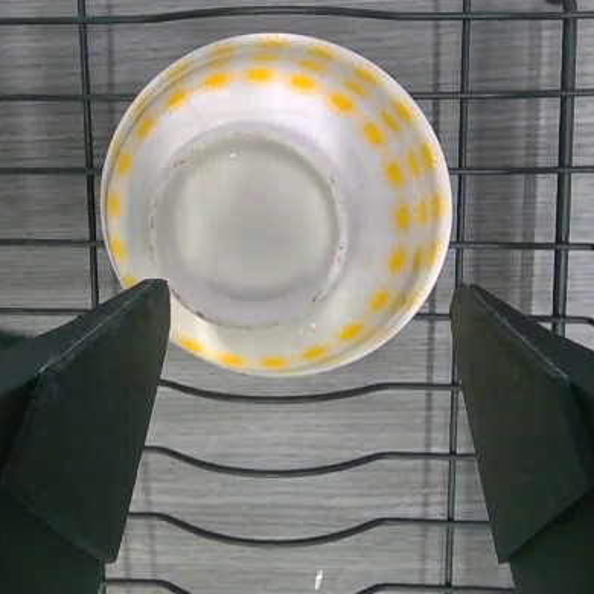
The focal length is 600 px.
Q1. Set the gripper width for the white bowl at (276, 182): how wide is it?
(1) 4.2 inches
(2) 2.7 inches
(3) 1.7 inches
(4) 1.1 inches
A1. 1

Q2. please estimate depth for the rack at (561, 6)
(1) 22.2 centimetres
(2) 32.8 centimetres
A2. 1

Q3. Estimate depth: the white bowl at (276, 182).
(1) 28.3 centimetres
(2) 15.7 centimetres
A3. 2

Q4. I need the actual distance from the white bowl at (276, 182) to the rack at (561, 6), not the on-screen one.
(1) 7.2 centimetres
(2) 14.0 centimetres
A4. 2

